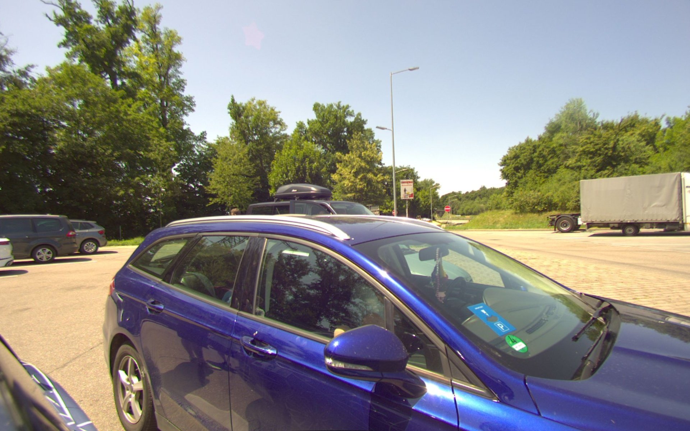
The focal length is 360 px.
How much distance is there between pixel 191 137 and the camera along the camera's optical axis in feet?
141

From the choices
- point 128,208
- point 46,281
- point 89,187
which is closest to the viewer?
point 46,281

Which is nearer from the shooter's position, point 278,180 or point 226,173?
point 226,173

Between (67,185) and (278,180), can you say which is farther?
(278,180)

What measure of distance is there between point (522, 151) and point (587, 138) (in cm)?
993

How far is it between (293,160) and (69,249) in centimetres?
2346

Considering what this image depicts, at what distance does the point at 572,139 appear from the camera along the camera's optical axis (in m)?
43.7

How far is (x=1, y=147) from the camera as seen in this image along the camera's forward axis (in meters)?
19.8

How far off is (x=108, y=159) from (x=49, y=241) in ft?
45.0

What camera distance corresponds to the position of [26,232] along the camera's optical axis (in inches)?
486

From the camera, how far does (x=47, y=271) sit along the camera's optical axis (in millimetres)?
10891

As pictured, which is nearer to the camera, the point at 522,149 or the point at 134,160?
the point at 134,160

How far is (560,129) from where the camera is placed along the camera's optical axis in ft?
158

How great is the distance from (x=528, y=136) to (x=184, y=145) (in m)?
43.3

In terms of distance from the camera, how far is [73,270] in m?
10.9

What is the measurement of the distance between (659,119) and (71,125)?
55404mm

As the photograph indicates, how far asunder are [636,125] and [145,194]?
49.0 metres

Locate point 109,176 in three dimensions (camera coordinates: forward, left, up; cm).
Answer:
(2604, 1674, 265)

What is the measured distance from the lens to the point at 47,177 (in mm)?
24455

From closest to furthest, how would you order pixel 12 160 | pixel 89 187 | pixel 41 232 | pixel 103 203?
1. pixel 41 232
2. pixel 12 160
3. pixel 89 187
4. pixel 103 203

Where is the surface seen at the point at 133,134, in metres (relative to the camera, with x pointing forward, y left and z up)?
(30.03, 17.23, 6.47)

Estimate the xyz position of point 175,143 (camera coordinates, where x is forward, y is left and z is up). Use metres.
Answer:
(35.64, 16.28, 6.87)

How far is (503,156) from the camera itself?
4932 cm
